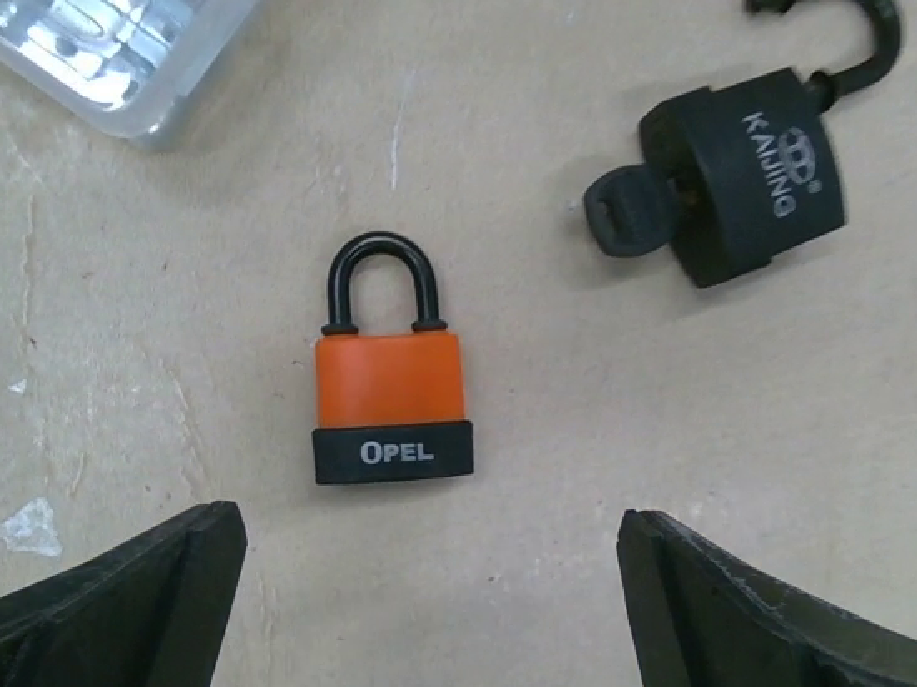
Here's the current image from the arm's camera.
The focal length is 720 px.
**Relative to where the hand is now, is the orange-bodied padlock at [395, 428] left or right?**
left

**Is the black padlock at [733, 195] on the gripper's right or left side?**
right

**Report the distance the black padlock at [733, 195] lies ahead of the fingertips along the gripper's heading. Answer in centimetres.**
10.1 centimeters

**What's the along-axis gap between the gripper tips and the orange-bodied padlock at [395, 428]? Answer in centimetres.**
4.8 centimeters

